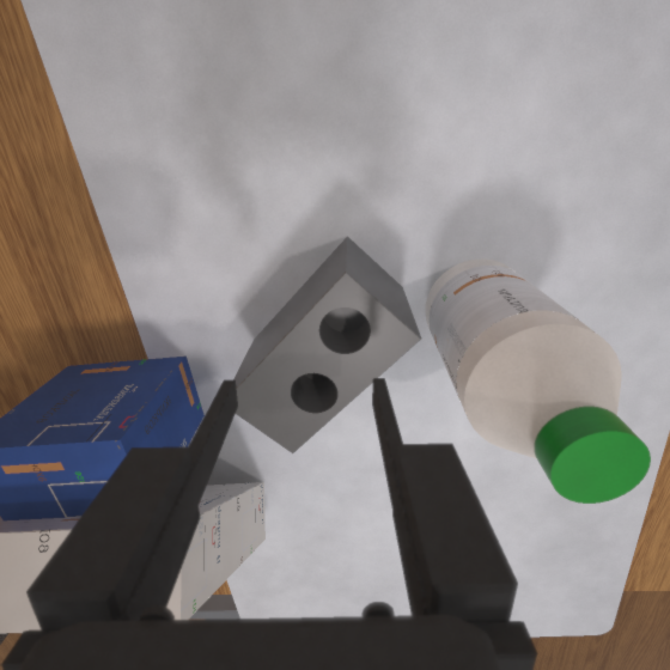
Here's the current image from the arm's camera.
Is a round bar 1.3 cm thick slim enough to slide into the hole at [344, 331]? Yes
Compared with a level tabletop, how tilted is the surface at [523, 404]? 57 degrees
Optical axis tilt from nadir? 25 degrees
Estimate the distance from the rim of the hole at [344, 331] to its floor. 2.5 cm
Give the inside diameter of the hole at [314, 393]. 2.4 cm
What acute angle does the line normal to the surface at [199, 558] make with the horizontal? 0 degrees
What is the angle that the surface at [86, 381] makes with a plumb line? 0 degrees
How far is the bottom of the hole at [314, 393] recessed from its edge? 3.1 cm
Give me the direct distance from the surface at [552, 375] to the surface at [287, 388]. 11.5 cm
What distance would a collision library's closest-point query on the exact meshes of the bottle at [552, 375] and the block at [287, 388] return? 1.7 cm
